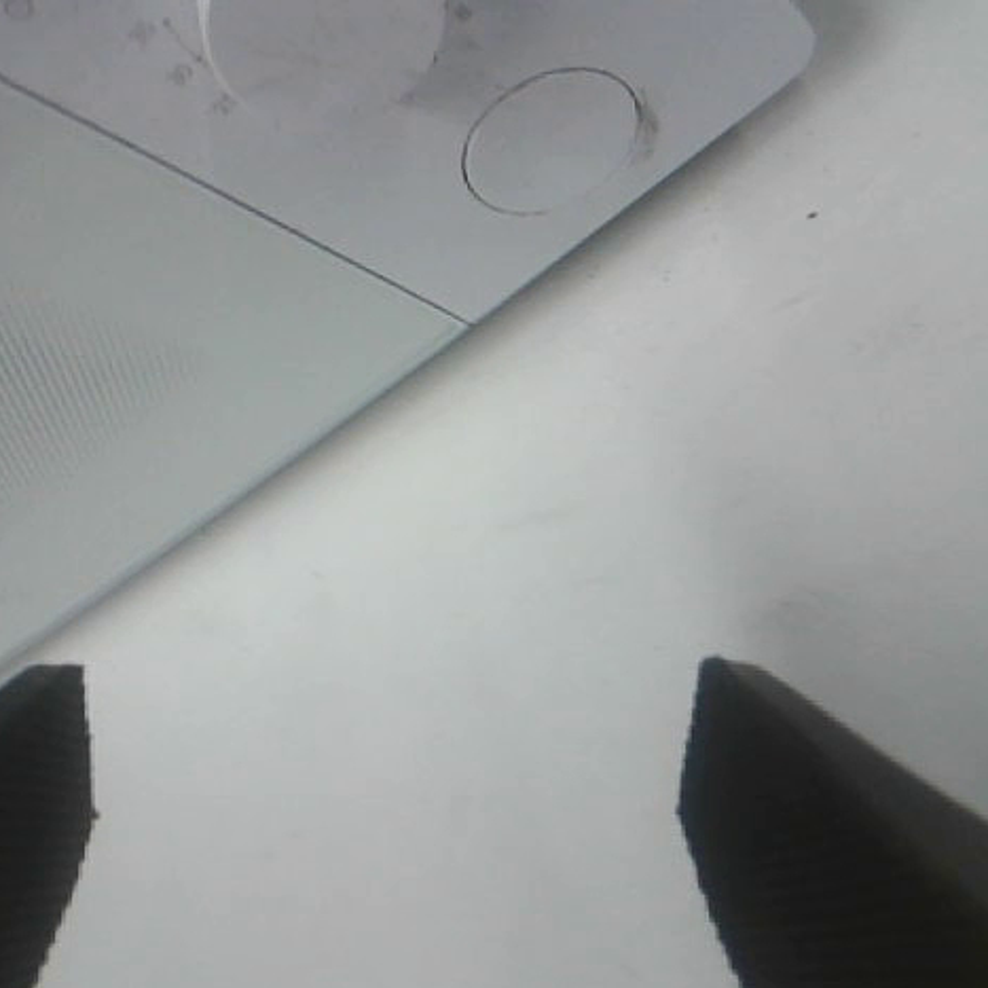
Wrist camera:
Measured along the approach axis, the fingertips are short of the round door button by 121 mm.
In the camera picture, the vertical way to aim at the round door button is up.
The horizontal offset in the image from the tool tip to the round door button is 37 mm to the right.
